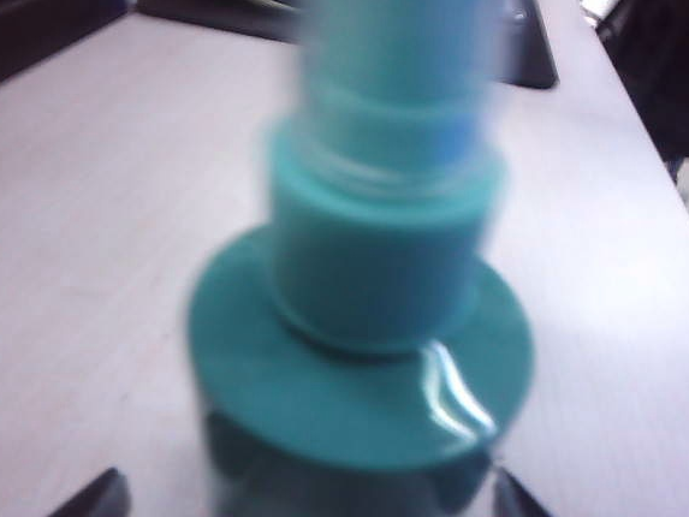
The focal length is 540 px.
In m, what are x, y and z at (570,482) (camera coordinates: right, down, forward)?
(0.056, 0.055, 0.133)

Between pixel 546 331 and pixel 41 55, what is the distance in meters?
0.272

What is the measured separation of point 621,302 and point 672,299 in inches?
0.82

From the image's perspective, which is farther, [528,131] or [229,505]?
[528,131]

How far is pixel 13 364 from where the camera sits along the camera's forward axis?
14.4 centimetres

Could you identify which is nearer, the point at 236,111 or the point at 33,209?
the point at 33,209

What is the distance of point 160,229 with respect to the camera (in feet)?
0.630

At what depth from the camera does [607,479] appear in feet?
0.441

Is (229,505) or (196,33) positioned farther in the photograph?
(196,33)

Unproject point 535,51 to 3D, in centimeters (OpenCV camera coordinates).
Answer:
(13.0, -14.1, 37.2)

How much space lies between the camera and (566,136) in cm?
28.3

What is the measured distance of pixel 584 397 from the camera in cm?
15.4

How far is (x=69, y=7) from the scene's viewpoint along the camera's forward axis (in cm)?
29.7

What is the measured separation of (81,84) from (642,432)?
276 mm

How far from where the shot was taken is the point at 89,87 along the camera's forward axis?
269 mm

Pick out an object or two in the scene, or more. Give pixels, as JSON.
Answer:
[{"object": "sprayer", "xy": [362, 339]}]

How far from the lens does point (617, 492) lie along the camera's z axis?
5.20 inches

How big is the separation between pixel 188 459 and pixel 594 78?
1.118ft
